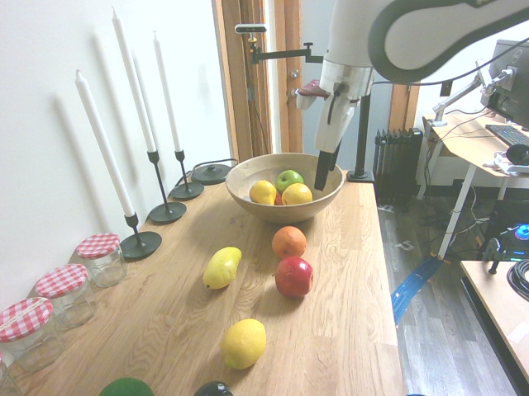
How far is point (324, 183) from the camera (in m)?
0.61
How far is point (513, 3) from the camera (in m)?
0.35
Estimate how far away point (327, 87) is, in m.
0.54
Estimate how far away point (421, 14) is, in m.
0.38
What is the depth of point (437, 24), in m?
0.37
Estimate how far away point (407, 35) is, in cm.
38.4
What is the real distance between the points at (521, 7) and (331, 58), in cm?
23.8
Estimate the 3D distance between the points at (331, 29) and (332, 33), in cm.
0.7
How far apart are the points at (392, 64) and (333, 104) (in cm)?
9.9
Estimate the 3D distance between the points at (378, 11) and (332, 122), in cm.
16.5
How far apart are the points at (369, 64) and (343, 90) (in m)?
0.05
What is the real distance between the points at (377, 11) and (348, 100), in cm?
12.7
